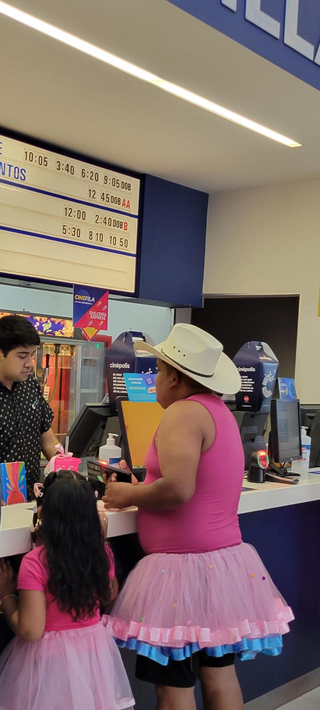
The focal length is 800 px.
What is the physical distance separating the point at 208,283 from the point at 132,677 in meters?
4.20

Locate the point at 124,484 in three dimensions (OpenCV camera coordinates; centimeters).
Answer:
(-11, 41, 250)

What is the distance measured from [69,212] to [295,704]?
3.32 metres

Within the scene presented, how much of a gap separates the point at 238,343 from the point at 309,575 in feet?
10.3

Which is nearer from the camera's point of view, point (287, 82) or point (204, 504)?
point (204, 504)

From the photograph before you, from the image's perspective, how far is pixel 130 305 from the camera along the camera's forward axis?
7042mm

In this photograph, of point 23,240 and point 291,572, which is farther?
point 23,240

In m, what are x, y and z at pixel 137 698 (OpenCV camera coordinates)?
(-0.08, 1.24, 2.81)

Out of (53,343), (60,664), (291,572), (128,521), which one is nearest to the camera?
(60,664)

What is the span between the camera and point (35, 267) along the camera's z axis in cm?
519

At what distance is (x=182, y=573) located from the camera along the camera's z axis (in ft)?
8.02

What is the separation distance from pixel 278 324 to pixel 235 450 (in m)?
4.06

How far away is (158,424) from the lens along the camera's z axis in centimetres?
289

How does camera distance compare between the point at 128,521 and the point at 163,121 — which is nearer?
the point at 128,521

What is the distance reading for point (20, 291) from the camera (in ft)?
24.7

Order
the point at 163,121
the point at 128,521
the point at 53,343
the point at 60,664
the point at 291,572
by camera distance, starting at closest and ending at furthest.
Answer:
1. the point at 60,664
2. the point at 128,521
3. the point at 291,572
4. the point at 163,121
5. the point at 53,343

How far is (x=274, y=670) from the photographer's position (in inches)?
140

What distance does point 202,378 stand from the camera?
252cm

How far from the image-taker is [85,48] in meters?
3.68

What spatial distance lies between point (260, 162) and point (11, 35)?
2356mm

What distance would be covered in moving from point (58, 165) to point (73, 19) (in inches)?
76.0

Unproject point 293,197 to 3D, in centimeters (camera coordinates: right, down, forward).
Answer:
(98, -116, 606)

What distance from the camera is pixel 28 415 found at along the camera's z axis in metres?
3.57
